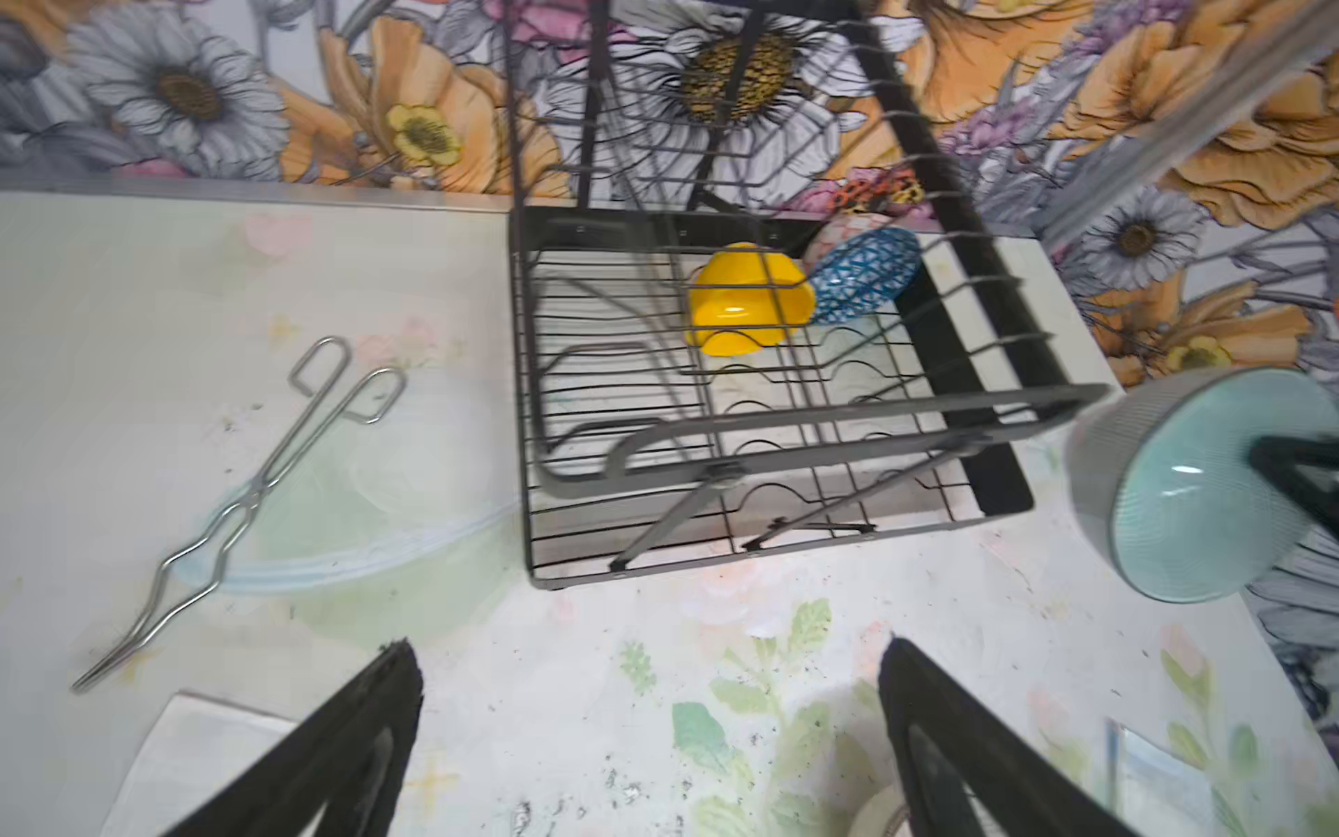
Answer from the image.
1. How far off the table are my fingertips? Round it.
roughly 27 centimeters
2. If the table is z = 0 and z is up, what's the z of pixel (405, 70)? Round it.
roughly 10 centimeters
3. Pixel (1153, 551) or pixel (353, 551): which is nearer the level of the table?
pixel (353, 551)
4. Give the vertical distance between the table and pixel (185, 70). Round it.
roughly 8 centimeters
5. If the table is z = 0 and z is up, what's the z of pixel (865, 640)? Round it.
roughly 0 centimeters
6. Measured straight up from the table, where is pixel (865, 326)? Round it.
roughly 2 centimeters
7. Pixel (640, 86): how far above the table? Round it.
roughly 11 centimeters
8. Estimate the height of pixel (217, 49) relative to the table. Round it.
roughly 9 centimeters
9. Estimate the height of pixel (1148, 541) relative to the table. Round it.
roughly 20 centimeters
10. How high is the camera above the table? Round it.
roughly 37 centimeters
